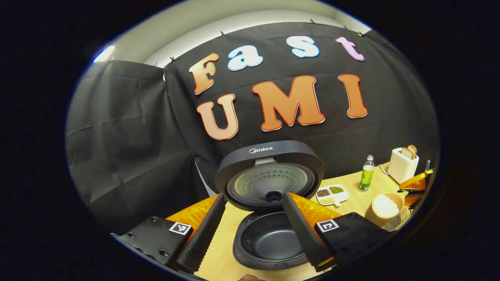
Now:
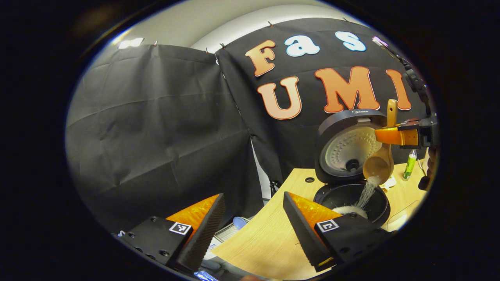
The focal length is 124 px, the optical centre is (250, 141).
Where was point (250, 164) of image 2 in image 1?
[198, 185]
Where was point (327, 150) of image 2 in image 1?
[235, 186]
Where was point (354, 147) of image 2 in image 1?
[268, 182]
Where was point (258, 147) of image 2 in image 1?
[203, 168]
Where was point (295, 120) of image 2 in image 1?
[234, 139]
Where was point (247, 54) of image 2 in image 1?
[190, 69]
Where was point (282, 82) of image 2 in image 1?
[219, 100]
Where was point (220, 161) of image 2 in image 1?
[162, 185]
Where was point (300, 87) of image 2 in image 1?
[237, 105]
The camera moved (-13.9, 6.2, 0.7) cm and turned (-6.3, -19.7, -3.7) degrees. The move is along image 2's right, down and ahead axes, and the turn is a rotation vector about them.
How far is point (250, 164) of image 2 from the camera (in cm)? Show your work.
Match in image 1: (198, 185)
Lens distortion: too large to triangulate
Estimated depth: about 115.0 cm
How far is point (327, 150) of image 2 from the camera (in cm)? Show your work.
Match in image 1: (235, 186)
Lens distortion: too large to triangulate
Estimated depth: about 26.2 cm
